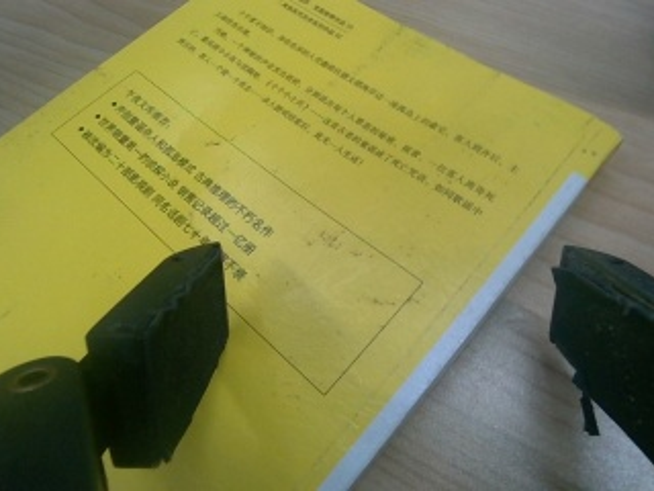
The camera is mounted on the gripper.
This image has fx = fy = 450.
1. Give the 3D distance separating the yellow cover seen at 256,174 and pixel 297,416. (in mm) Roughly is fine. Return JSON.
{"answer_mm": 65}
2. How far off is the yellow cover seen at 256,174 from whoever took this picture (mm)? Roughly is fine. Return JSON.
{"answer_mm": 125}
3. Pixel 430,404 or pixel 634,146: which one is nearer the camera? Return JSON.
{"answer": "pixel 430,404"}
